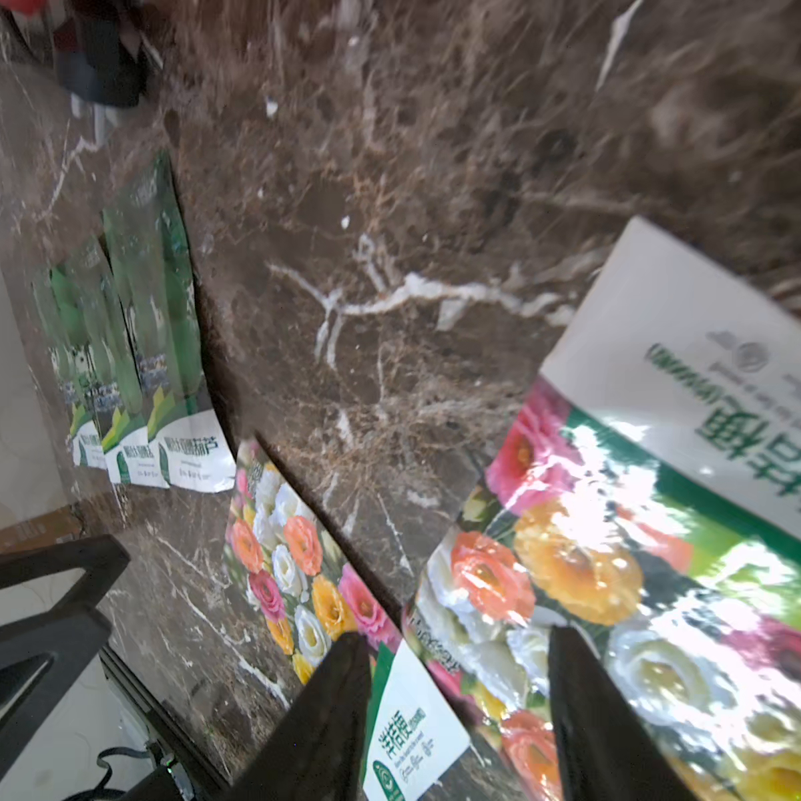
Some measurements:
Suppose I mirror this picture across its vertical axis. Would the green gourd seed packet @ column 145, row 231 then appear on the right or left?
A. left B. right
B.

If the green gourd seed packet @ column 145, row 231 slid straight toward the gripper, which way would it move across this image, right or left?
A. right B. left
A.

